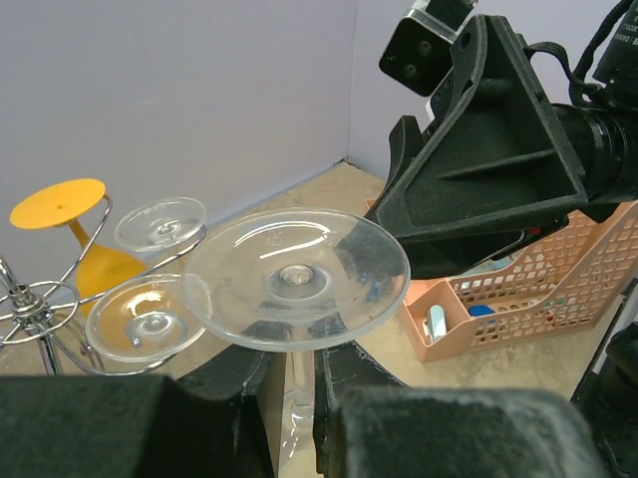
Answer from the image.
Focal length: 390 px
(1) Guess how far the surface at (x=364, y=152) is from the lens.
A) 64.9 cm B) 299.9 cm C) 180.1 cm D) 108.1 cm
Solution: D
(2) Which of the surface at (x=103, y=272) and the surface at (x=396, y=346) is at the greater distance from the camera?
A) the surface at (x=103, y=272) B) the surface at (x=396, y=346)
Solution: B
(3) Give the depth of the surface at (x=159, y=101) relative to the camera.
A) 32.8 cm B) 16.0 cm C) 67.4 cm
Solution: C
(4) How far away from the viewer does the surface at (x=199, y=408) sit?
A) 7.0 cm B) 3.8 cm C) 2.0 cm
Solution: B
